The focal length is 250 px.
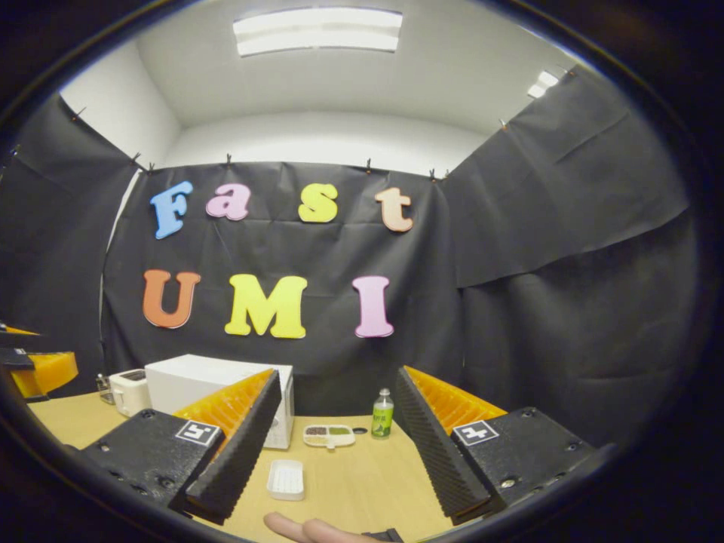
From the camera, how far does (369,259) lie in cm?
109.4

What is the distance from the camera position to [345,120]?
1.752 m

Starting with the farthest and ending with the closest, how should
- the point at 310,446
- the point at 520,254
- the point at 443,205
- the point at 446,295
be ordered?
the point at 443,205 → the point at 446,295 → the point at 520,254 → the point at 310,446

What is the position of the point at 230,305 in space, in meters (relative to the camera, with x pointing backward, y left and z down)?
(-0.915, 0.562, 0.168)

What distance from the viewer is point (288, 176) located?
1.145 meters

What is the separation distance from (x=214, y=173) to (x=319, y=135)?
100.0 cm

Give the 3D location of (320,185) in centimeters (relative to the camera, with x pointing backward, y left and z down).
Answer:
(-116.8, 20.6, -50.7)

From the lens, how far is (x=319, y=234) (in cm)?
109.5

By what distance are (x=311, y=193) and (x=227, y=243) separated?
1.656 ft

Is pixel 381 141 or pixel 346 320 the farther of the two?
pixel 381 141

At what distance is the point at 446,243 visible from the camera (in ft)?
3.708

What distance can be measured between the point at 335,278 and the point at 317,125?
5.242 ft

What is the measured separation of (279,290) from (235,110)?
211.5 centimetres

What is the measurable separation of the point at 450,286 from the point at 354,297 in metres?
0.446

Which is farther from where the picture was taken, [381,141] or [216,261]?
[381,141]

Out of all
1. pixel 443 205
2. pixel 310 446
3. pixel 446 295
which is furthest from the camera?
pixel 443 205

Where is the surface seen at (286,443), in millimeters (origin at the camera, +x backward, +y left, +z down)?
(-458, 179, 520)

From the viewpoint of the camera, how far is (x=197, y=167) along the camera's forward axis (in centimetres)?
98.2

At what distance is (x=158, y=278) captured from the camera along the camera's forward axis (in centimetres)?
80.2

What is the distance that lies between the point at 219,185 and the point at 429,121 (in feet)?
7.202

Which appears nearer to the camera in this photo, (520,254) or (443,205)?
(520,254)

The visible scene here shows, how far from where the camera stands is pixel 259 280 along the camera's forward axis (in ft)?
3.237

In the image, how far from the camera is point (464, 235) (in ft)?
3.447
